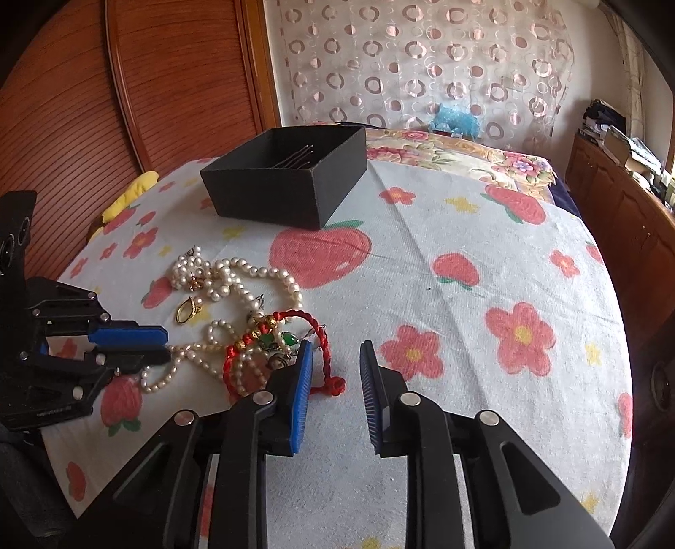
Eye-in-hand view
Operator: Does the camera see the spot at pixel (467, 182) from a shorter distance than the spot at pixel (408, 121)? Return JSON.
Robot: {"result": true}
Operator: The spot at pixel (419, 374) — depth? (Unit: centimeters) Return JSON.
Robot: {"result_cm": 12.7}
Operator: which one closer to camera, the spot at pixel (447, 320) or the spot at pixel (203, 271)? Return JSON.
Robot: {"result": "spot at pixel (447, 320)"}
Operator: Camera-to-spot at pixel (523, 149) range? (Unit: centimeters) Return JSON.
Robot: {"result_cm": 137.9}
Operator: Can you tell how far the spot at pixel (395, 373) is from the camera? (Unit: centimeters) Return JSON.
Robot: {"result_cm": 9.7}
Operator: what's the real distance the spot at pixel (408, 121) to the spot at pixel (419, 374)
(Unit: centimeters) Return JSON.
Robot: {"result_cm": 211.8}
